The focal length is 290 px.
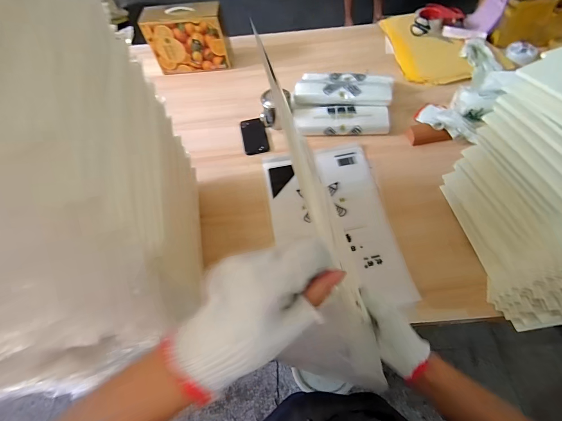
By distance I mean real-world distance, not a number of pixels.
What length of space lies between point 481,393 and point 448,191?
1.575 ft

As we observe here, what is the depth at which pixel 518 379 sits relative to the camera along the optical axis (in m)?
1.09

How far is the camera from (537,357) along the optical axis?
1.28 metres

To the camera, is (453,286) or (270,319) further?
(453,286)

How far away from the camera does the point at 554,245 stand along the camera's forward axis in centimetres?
43.0

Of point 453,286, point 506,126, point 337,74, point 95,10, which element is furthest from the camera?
point 337,74

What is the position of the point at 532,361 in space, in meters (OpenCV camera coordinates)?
(1.197, 0.719, 1.304)

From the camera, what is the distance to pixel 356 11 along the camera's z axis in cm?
234.7

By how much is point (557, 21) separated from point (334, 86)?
0.77 metres

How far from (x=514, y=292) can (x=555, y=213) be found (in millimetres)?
181

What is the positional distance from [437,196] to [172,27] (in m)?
0.99

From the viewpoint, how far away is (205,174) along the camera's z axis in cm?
78.5

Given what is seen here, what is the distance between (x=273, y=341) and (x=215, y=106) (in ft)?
3.46

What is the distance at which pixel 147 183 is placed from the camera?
378 millimetres

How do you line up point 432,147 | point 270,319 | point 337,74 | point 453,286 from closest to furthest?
point 270,319, point 453,286, point 432,147, point 337,74

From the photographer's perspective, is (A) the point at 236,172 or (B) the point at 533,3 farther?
(B) the point at 533,3

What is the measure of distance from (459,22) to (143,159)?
1218 millimetres

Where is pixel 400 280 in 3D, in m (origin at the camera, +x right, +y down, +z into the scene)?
(0.263, 0.155, 0.626)

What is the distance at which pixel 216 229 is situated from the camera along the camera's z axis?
2.609 ft

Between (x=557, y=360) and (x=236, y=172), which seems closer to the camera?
(x=236, y=172)

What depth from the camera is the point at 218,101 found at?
1.10m

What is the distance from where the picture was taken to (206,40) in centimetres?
103.9

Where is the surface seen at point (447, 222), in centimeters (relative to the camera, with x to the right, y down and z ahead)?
(42.4, 3.1, 71.5)
